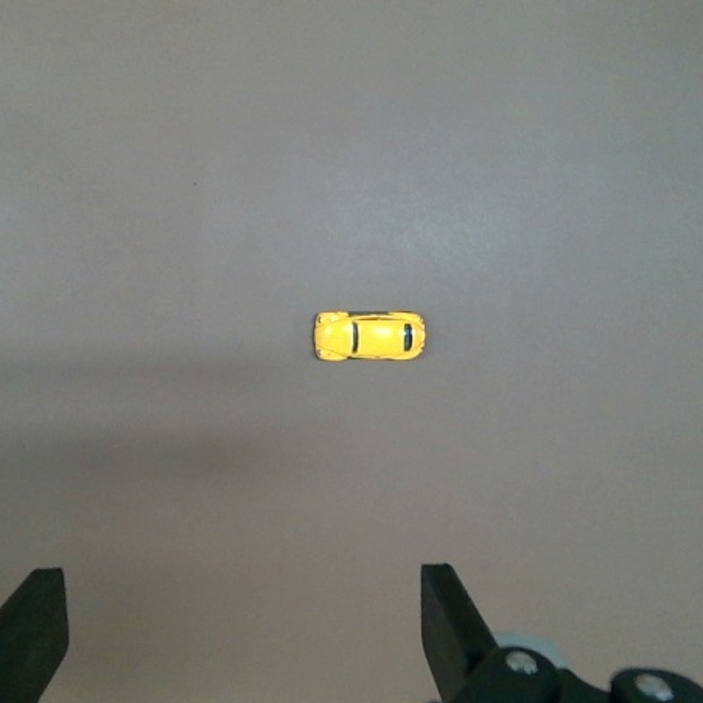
what is distance of the yellow beetle car at (x=372, y=336) to the camera
Reply in plain English. Answer: I'd estimate 555 millimetres.
What move in the plane normal to the approach direction makes the tool tip face the yellow beetle car at (x=372, y=336) head-on? Reply in plain English. Answer: Adjust 95 millimetres to the right and 31 millimetres up.
